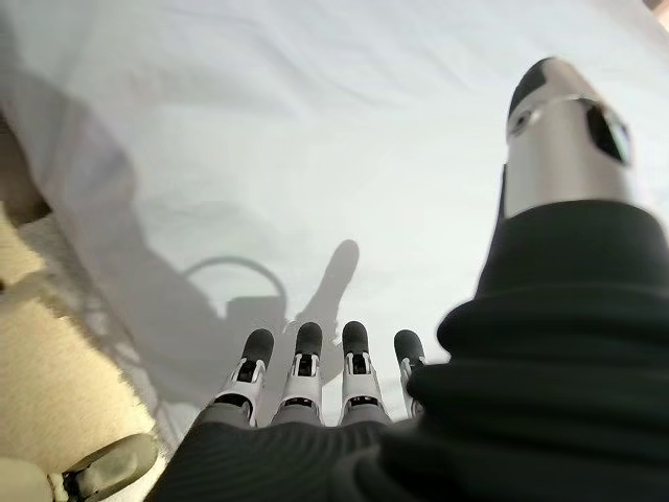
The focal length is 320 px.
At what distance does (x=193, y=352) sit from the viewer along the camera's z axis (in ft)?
0.622

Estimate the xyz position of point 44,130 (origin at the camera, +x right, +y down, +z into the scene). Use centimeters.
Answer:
(-21.4, -9.4, 23.6)

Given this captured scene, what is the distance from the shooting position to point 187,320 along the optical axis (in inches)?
7.66

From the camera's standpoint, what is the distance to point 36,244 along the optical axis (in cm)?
22.9

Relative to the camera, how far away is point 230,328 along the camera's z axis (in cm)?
19.2

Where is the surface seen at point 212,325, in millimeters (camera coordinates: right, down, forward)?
(-72, 41, 193)

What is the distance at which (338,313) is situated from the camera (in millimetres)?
199

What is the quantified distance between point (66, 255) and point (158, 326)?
9.1cm

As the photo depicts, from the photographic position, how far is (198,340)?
19.1 cm

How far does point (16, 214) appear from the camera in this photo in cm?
23.6

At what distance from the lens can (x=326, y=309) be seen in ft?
0.653

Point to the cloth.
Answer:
[314,126]
